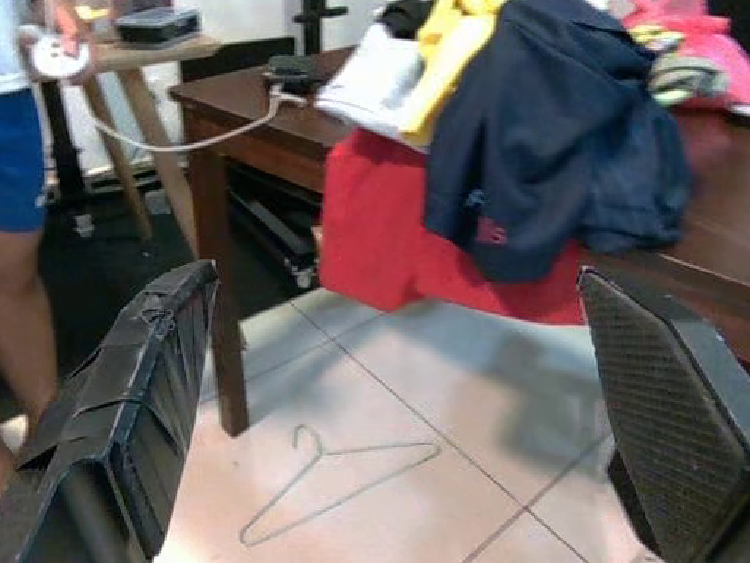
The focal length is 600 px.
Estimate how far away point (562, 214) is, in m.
0.42
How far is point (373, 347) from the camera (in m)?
1.34
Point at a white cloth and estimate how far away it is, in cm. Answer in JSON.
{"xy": [372, 88], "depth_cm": 52.0}
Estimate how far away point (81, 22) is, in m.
0.77
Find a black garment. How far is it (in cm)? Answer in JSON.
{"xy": [556, 148], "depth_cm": 41.5}
